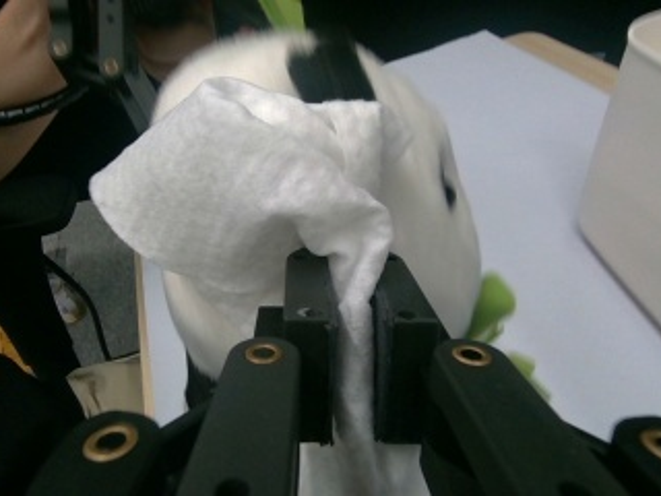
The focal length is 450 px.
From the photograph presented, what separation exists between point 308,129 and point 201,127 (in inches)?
0.84

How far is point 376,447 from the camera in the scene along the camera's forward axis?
0.278ft

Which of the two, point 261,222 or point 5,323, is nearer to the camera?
point 261,222

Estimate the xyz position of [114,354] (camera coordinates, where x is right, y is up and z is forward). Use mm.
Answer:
(-571, -281, 1141)

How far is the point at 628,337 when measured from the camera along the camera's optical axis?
11.69 inches

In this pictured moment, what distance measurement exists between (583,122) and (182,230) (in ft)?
1.571

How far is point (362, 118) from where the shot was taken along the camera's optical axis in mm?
94

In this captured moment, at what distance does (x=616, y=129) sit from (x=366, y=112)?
25.8cm

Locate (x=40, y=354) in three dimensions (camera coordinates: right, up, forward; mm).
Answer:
(-372, -137, 545)

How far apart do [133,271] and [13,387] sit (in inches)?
40.82

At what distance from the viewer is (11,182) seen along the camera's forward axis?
416 mm

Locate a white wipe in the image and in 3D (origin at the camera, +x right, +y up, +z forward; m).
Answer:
(250, 176), at (-0.016, 0.014, 0.088)

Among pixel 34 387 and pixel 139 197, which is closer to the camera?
pixel 139 197

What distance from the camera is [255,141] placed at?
0.086 m

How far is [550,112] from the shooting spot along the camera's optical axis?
0.482m

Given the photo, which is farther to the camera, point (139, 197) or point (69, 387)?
point (69, 387)

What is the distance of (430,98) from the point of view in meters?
0.535

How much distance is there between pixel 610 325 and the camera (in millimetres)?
304
